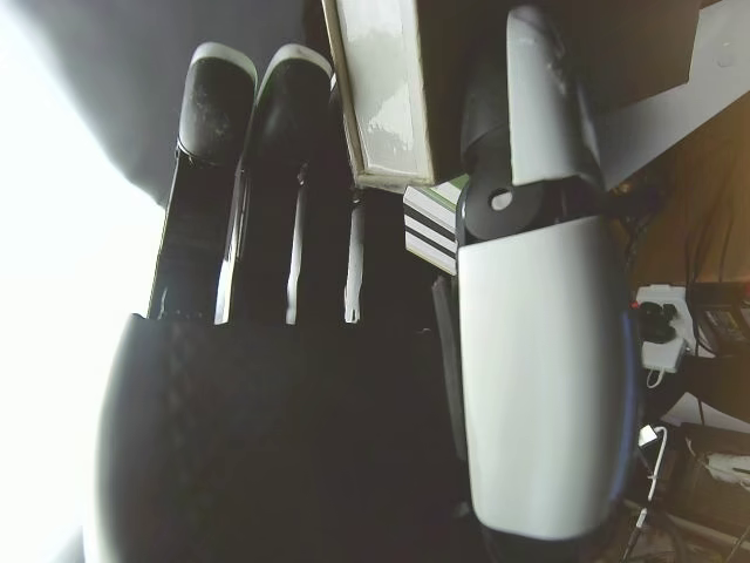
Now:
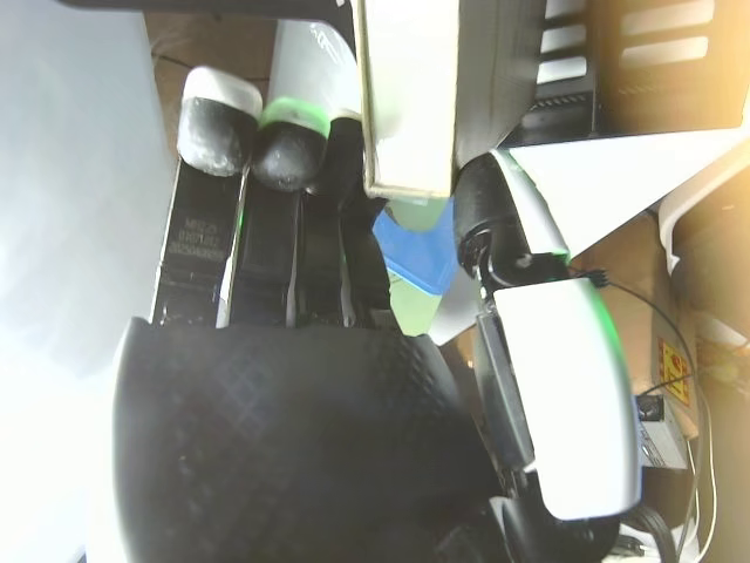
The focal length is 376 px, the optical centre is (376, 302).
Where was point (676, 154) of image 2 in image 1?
out of view
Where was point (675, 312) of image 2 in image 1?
out of view
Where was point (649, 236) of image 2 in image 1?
out of view
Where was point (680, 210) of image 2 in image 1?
out of view
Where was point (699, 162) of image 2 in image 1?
out of view
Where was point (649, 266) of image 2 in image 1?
out of view
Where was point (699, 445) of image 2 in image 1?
out of view
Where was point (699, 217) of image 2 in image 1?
out of view
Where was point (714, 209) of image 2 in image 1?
out of view
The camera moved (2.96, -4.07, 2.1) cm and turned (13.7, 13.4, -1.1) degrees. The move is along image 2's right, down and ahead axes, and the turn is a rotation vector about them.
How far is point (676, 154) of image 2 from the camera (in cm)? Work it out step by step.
Match in image 1: out of view, so can't triangulate
Estimated depth ≈ 32.8 cm
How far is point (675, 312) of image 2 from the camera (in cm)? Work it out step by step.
Match in image 1: out of view, so can't triangulate
Estimated depth ≈ 68.8 cm
